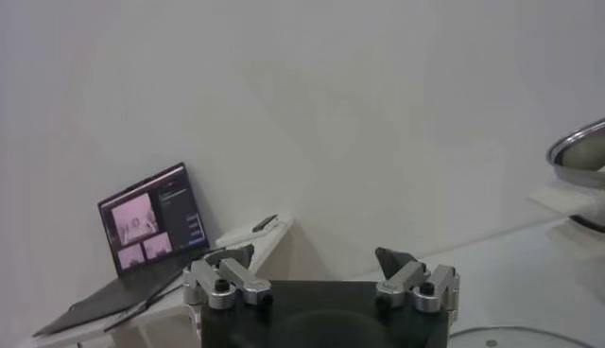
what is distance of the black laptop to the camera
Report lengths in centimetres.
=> ~90.3 cm
